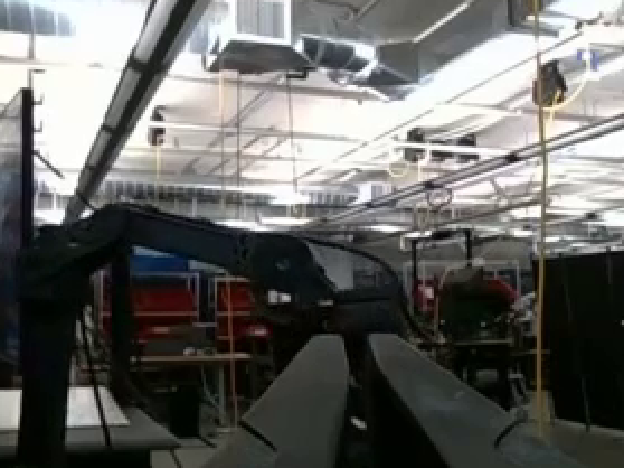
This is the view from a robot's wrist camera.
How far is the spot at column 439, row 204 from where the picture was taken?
About 4.71 meters.
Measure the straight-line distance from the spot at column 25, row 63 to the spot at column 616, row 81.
About 3.31 meters.
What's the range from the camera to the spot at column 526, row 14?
About 3.25 meters.
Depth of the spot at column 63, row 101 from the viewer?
About 4.05 meters.
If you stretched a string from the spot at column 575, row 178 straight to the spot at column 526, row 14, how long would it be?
About 1.76 meters.
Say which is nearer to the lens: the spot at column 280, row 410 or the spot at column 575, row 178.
The spot at column 280, row 410.
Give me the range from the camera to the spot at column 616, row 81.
About 4.23 meters.
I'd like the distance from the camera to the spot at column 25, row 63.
About 3.77 meters.
